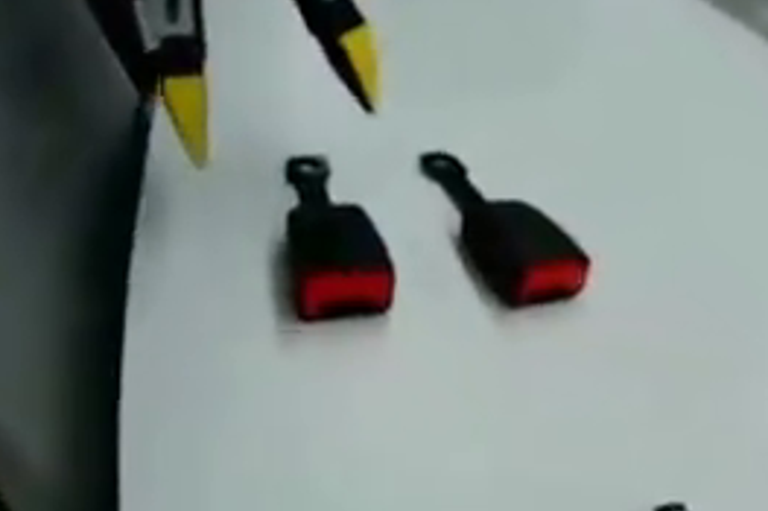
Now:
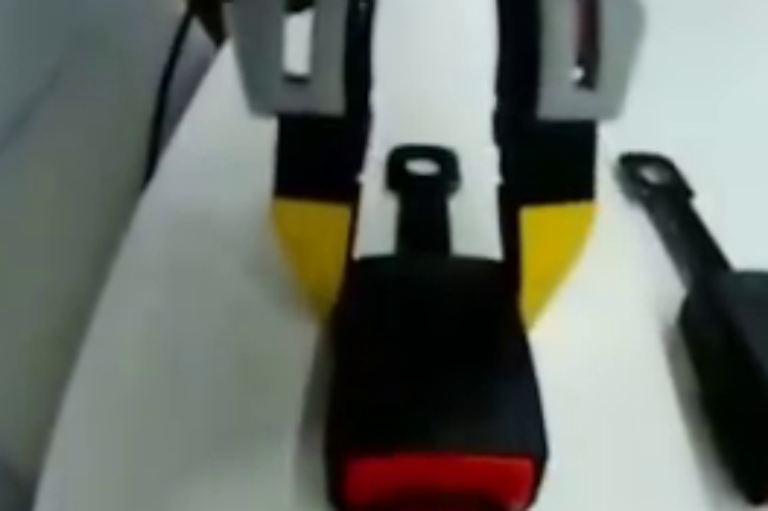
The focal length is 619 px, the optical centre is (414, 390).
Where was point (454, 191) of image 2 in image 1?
[326, 177]
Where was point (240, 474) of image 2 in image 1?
[241, 323]
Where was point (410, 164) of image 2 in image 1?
[300, 167]
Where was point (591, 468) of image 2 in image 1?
[420, 301]
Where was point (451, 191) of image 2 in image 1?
[325, 177]
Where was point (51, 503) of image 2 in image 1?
[130, 355]
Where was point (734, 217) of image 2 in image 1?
[493, 180]
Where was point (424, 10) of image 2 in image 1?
[283, 72]
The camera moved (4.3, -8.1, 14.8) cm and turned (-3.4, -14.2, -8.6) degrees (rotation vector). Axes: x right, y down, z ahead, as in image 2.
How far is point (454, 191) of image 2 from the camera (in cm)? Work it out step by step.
Match in image 1: (326, 177)
Lens distortion: too large to triangulate
Depth ≈ 21.9 cm
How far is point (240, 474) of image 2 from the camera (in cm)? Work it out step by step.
Match in image 1: (241, 323)
Lens distortion: small
Without the rotation = (241, 323) rotated by (3.4, 14.2, 8.6) degrees = (412, 275)
Parallax in y = 275 - 474 = -199 px
Pixels from centre = 275 - 390 = -115 px
Depth = (focal length * move down - pixels from centre * move ahead) / parallax = (619 * (-8.1) - (-115) * 14.8) / (-199) = (-5013.9 - (-1702)) / (-199) = -3311.9 / (-199) = 16.6 cm
